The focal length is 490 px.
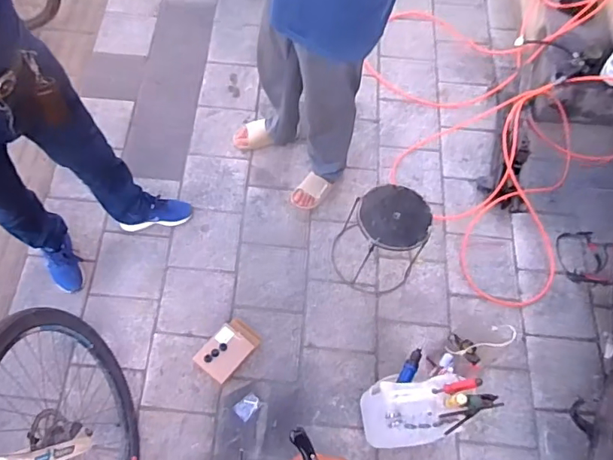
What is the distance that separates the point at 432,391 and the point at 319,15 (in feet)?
3.100

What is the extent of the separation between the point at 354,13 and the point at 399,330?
37.97 inches

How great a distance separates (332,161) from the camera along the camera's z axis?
1777 mm

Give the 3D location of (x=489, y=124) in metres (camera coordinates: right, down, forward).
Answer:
(0.724, -0.405, 2.149)

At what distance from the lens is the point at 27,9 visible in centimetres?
215.9

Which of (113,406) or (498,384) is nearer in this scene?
(113,406)

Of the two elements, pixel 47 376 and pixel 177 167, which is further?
pixel 177 167

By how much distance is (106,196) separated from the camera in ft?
5.028

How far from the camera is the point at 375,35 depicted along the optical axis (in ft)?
4.251

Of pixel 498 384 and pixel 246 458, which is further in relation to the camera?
pixel 498 384

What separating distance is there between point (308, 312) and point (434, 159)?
833mm

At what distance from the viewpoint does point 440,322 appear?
168.3 centimetres

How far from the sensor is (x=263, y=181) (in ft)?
6.302

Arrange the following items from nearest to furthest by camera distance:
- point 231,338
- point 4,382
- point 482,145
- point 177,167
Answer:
point 4,382 → point 231,338 → point 177,167 → point 482,145

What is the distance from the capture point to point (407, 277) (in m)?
1.757

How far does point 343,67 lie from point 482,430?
3.735ft

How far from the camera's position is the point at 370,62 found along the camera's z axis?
2256 mm

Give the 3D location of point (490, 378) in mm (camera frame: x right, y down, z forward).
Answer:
(575, 473, 1558)

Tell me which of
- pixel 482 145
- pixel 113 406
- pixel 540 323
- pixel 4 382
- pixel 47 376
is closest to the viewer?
pixel 4 382

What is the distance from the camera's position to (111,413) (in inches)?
51.62

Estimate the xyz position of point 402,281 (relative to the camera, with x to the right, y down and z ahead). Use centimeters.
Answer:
(32.7, 18.8, 174.8)

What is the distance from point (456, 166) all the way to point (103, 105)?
1.416 m

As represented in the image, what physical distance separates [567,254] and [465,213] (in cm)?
38.1
